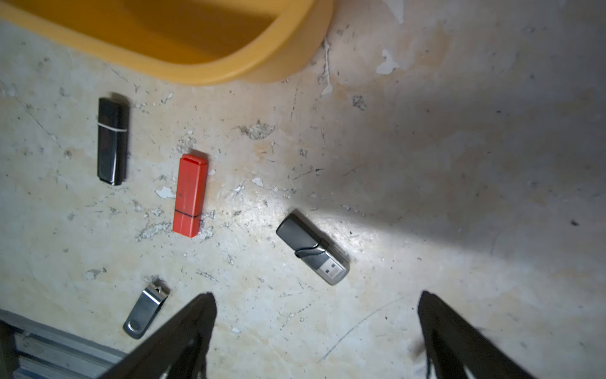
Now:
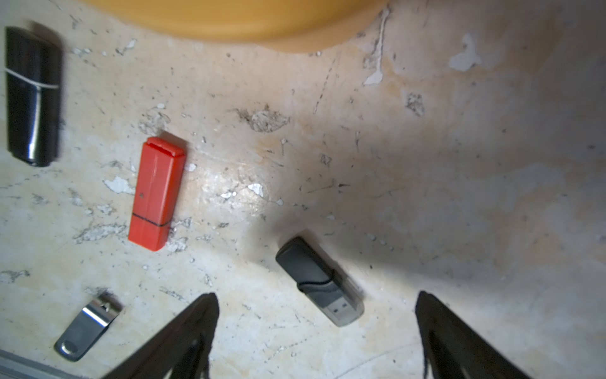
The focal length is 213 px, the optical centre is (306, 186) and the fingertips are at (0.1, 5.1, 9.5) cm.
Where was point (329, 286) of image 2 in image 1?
[318, 250]
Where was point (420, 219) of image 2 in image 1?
[381, 188]
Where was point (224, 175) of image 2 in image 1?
[235, 174]
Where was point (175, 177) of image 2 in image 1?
[201, 179]
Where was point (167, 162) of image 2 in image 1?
[196, 169]
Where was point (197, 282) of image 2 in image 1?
[222, 262]
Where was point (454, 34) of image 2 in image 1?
[375, 51]
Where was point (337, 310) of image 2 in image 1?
[328, 271]
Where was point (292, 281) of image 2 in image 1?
[291, 251]
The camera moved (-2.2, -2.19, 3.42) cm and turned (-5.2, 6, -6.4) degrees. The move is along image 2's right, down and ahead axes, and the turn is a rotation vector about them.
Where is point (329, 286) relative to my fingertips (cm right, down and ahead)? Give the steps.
Same point in image 1: (318, 250)
Lens distortion: small
Without the rotation = (318, 250) rotated by (5.2, -6, 6.4) degrees = (290, 229)
Shift in y = 229 - 286 = -57 px
Pixels from centre = 229 - 186 = 43 px
Depth = (focal length × move down - pixels from centre × move ahead) / shift = (213 × (-2.19) - 43 × 3.42) / (-57) = (-466.47 - 147.06) / (-57) = -613.53 / (-57) = 10.8 cm
Right of the camera ≈ 1.2 cm
Down from the camera ≈ 4.7 cm
From the fingertips = (right, down, depth) - fingertips = (1.2, 4.7, 10.8) - (0.1, 5.1, 9.5) = (1.1, -0.4, 1.3) cm
Between the fingers? maybe
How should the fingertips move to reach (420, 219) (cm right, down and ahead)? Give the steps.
Same point in image 1: (381, 188)
Lens distortion: small
Without the rotation = (381, 188) rotated by (5.2, -6, 6.4) degrees = (357, 176)
Shift in x = 357 - 420 = -63 px
Pixels from centre = 357 - 306 = 51 px
Depth = (focal length × move right - pixels from centre × move ahead) / shift = (213 × (-2.2) - 51 × 3.42) / (-63) = (-468.6 - 174.42) / (-63) = -643.02 / (-63) = 10.2 cm
Right of the camera = (x - centre x) × depth / focal length = (420 - 306) × 10.2 / 213 = 5.5 cm
Down from the camera = (y - centre y) × depth / focal length = (219 - 186) × 10.2 / 213 = 1.6 cm
From the fingertips = (right, down, depth) - fingertips = (5.5, 1.6, 10.2) - (0.1, 5.1, 9.5) = (5.4, -3.5, 0.7) cm
Between the fingers? no
